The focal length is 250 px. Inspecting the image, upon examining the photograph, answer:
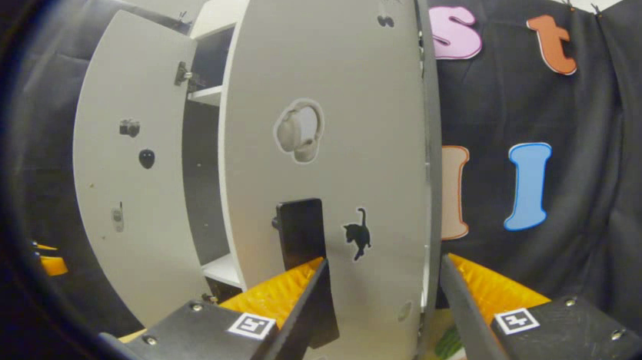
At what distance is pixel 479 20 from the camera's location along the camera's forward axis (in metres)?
0.495

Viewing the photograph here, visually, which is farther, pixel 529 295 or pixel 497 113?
pixel 497 113

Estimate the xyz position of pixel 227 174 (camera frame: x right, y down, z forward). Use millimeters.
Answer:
(-55, -2, 136)

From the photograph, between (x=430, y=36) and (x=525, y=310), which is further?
(x=430, y=36)

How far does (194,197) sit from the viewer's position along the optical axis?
538mm

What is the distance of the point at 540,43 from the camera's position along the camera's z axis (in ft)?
1.422

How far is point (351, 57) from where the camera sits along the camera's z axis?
20.1 cm

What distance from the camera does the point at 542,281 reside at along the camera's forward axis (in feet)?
1.864

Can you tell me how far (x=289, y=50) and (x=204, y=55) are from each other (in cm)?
49.6

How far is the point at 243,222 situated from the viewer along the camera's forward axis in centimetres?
14.3

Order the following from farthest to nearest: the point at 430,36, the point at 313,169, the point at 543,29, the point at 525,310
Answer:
the point at 543,29 → the point at 430,36 → the point at 313,169 → the point at 525,310

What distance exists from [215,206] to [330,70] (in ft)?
1.811

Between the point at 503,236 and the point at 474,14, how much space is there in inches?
32.76

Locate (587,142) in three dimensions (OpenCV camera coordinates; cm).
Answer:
(84.4, -11.5, 43.2)

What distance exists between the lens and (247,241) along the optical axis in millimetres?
146

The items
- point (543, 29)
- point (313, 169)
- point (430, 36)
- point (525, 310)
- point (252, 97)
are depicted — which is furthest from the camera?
point (543, 29)

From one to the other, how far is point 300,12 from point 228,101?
0.102 metres

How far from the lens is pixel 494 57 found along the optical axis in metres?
0.506

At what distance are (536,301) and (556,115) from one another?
791 millimetres

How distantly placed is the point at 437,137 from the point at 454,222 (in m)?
0.464

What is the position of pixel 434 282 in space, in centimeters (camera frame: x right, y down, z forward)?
(16.3, 18.8, 32.5)

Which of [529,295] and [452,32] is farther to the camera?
[452,32]

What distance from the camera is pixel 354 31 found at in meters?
0.199
